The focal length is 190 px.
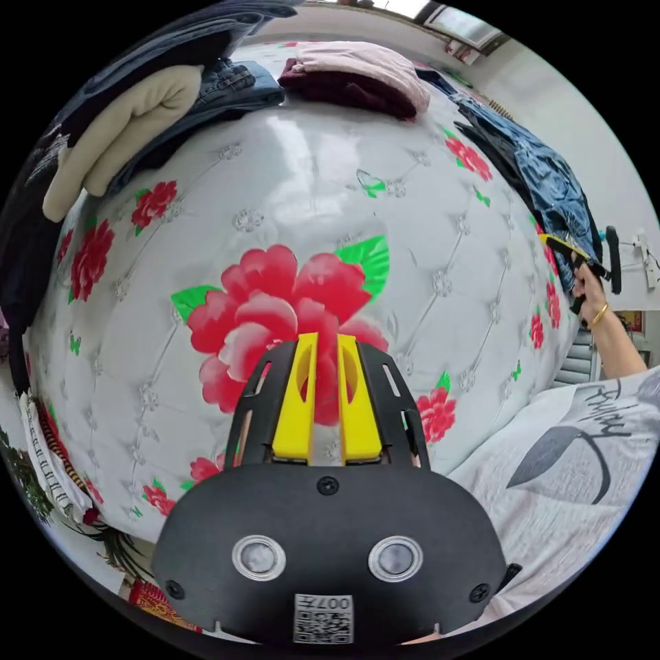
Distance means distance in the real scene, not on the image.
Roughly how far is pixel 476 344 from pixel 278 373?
24.9 centimetres

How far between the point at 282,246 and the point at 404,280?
131mm

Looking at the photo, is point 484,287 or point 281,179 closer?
point 281,179

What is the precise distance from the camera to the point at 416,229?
0.663 ft

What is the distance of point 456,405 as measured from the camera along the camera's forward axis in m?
0.206

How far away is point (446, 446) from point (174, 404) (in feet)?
1.061

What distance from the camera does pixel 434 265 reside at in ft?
0.668

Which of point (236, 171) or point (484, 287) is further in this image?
point (484, 287)

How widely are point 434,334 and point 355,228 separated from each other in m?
0.145

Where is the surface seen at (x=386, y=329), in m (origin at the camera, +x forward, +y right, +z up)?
(0.189, 0.055, 0.006)

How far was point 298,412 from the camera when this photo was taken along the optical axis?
0.244 ft

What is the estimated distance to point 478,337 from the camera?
216 mm

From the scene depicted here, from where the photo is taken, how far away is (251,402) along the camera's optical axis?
76mm

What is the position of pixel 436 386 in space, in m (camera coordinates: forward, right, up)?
(0.200, 0.122, -0.059)

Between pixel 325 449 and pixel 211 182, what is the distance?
32.6cm

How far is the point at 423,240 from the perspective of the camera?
0.665ft

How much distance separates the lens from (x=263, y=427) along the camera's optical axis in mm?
67

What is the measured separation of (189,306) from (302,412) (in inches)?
6.30

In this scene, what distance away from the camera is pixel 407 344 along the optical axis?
193 millimetres

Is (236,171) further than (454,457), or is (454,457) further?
(454,457)

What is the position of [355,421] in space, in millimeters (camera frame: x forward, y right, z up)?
(72, 9, -34)
